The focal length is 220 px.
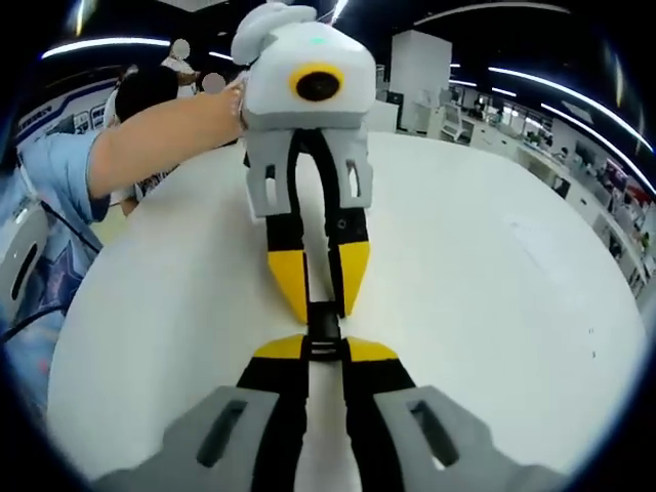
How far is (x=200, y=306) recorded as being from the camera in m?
0.136

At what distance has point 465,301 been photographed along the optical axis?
0.142 meters

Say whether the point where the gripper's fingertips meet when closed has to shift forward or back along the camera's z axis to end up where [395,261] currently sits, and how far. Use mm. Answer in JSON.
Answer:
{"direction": "forward", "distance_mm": 47}

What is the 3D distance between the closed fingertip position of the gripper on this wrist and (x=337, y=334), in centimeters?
0.5

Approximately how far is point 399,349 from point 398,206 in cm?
16.9

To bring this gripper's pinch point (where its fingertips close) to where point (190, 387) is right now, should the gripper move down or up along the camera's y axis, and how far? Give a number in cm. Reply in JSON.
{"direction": "down", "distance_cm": 3.1}

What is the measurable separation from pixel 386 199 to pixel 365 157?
0.132 meters

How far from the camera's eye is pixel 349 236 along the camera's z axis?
12.9 cm

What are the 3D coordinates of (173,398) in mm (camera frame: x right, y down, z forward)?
(-95, 94, 82)

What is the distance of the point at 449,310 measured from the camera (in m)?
0.138

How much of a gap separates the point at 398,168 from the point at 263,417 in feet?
1.198

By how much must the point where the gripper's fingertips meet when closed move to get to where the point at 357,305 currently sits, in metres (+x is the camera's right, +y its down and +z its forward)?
(0.009, -0.015, 0.015)

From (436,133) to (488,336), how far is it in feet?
11.481

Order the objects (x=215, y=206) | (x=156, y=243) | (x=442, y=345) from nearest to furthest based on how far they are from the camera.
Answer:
(x=442, y=345) < (x=156, y=243) < (x=215, y=206)

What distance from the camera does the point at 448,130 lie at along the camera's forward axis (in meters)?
2.432

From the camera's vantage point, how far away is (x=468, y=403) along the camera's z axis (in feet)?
0.275

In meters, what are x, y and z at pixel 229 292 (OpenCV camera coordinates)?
(-0.074, 0.035, 0.147)

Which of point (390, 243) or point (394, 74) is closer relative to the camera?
point (390, 243)

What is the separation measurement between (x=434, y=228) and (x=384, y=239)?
0.064 metres

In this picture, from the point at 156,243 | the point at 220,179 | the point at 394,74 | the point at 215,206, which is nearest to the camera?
the point at 156,243

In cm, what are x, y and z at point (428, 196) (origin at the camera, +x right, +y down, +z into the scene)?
(13.6, -6.7, 26.4)

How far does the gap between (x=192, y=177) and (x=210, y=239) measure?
0.685 feet

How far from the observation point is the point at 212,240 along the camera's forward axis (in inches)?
7.50

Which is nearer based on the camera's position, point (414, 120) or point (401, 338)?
point (401, 338)

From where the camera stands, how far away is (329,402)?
0.095 metres

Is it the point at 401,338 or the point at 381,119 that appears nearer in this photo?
the point at 401,338

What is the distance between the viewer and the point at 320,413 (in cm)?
8.9
